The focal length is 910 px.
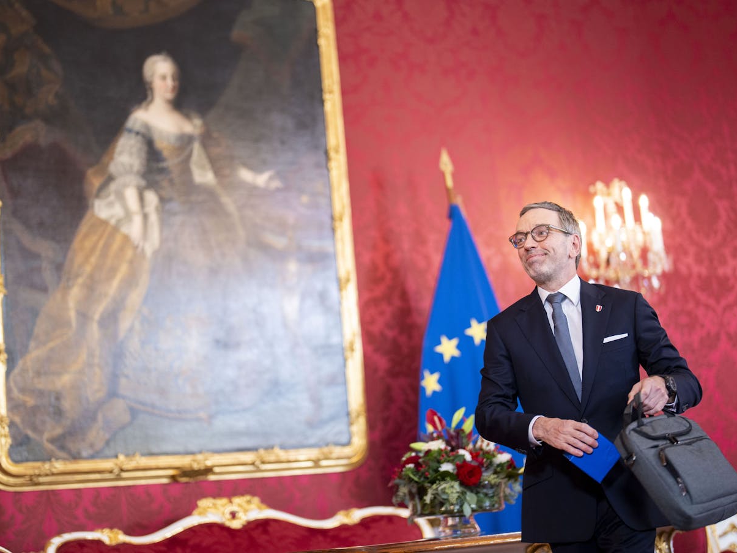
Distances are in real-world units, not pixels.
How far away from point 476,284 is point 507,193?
805mm

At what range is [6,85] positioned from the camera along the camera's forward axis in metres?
4.57

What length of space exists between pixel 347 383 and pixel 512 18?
2.60 m

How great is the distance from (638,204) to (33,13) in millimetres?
3686

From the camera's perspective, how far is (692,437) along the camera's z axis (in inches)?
96.5

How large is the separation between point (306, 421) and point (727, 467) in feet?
8.63

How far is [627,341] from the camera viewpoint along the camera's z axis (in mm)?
2738

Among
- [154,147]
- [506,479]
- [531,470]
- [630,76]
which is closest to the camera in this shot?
[531,470]

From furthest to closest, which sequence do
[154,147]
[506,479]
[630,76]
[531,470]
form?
[630,76] → [154,147] → [506,479] → [531,470]

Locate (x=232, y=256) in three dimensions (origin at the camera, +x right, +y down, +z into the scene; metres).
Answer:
(-0.72, -0.11, 4.77)

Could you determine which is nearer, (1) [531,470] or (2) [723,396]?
(1) [531,470]

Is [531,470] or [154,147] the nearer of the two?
[531,470]

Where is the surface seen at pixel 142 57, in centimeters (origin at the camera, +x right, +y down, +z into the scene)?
(-122, -118, 485)

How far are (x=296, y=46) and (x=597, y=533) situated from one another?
345cm

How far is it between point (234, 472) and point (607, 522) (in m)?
2.38

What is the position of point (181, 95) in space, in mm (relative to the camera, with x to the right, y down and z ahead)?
(-1015, -980, 4877)

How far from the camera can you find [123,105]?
4769mm

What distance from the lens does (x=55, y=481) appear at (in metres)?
4.26

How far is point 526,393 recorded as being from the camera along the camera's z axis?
280 centimetres

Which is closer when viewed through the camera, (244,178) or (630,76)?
(244,178)

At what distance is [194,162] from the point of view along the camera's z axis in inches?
189

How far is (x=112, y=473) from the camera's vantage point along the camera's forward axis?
4349mm

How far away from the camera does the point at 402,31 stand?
5491 mm
